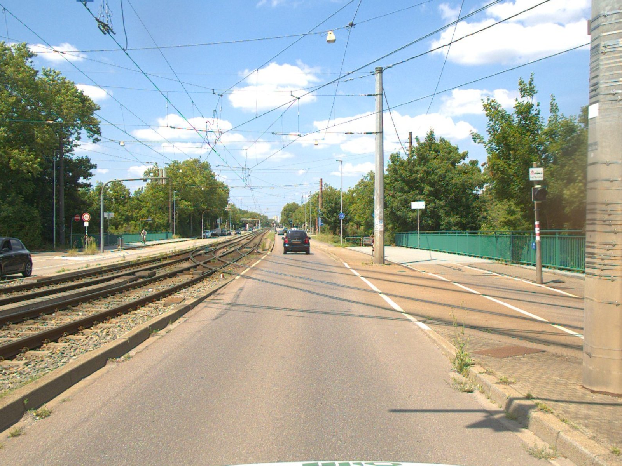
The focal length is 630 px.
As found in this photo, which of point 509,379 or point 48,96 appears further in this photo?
point 48,96

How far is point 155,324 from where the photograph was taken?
954 centimetres

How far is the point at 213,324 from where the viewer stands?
10.2 meters

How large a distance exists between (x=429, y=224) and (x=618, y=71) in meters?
47.4

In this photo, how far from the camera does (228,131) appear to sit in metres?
26.8

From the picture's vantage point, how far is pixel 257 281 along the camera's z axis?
61.9 ft

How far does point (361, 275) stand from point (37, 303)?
10651 millimetres

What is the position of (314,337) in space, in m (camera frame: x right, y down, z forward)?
(0.05, 1.43, 9.04)

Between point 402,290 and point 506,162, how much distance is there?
425 inches

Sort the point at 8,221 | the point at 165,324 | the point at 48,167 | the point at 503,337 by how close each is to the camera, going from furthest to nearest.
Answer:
the point at 48,167 → the point at 8,221 → the point at 165,324 → the point at 503,337

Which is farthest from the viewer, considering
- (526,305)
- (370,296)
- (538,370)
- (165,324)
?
(370,296)

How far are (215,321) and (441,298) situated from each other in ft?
20.0

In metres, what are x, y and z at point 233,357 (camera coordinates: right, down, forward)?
(-0.93, 1.44, 7.62)

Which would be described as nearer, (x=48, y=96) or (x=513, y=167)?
(x=513, y=167)

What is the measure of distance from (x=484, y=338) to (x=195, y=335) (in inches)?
164

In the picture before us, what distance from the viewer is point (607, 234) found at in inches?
228

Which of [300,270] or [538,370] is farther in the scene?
[300,270]

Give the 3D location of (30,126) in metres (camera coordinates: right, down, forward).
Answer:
(-25.74, -9.38, 57.86)

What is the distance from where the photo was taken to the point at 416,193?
53.6 m

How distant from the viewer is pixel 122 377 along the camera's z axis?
649cm

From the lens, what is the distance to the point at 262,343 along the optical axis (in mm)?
8464

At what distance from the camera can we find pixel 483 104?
2579 cm

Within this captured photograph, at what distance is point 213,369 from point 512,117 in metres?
22.3
